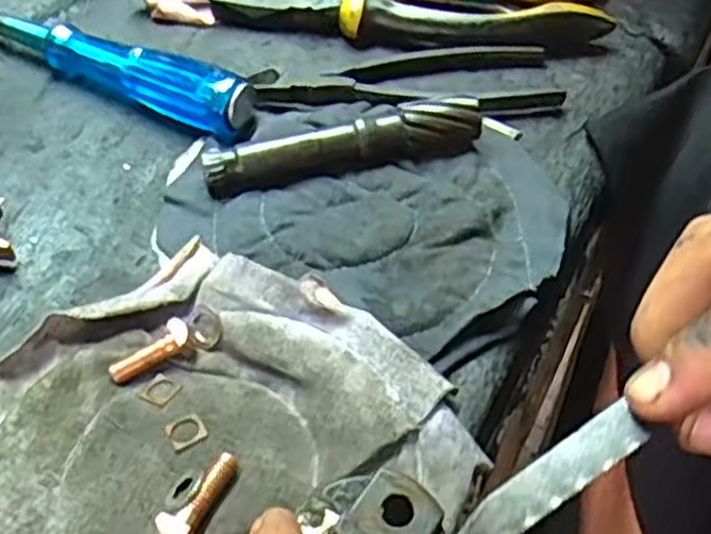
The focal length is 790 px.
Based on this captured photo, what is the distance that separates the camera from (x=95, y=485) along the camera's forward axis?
23.6cm

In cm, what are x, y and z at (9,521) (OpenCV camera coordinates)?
(-9.5, 7.0, 22.6)

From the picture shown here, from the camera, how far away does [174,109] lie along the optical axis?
353 mm

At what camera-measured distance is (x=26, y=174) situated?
0.33m

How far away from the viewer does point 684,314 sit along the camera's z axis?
0.690 ft

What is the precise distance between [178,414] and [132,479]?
23 mm

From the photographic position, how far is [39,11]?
0.41 meters

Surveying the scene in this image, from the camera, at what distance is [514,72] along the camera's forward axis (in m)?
0.39

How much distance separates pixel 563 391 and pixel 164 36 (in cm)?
28.0

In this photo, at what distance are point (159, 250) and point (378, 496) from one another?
14.2cm

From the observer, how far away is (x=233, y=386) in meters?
0.26

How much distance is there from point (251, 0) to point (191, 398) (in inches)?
9.14

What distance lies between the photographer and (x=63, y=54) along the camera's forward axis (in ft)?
1.22

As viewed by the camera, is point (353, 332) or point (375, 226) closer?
point (353, 332)

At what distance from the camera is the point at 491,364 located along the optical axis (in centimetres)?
27.5

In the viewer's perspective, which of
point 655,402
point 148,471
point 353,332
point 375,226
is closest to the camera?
point 655,402

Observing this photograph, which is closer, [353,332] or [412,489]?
[412,489]

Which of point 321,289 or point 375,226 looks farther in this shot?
point 375,226

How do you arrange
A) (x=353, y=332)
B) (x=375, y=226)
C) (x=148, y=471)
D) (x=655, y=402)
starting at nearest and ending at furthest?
(x=655, y=402), (x=148, y=471), (x=353, y=332), (x=375, y=226)

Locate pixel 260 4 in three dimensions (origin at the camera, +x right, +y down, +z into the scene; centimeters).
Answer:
(-4.8, -13.5, 40.2)

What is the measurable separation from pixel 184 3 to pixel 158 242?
16.4cm

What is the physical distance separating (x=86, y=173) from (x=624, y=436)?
23.8cm

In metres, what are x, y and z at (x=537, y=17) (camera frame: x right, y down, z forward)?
(0.091, -0.125, 0.388)
